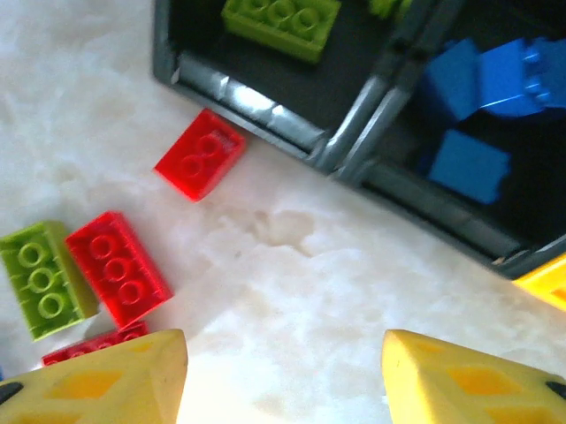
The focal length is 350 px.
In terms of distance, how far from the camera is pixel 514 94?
18.0cm

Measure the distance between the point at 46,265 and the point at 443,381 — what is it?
0.731 feet

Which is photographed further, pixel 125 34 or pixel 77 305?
pixel 125 34

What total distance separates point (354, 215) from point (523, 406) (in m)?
0.17

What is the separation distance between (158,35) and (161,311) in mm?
162

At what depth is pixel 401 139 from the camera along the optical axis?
227mm

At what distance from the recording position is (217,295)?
224mm

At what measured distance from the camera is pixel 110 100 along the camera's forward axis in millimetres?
230

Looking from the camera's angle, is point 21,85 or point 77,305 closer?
point 77,305

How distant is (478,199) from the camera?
0.19 metres

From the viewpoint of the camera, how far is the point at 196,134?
209 mm

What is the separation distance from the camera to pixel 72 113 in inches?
9.04

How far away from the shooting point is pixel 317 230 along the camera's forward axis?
0.23 metres

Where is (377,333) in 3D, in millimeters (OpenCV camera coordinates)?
(61, 76, 225)

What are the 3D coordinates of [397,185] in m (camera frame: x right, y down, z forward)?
(0.062, -0.017, 0.189)

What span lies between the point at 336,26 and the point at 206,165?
129 mm

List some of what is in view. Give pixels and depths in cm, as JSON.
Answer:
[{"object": "black bins", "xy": [256, 102], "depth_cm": 19.1}]
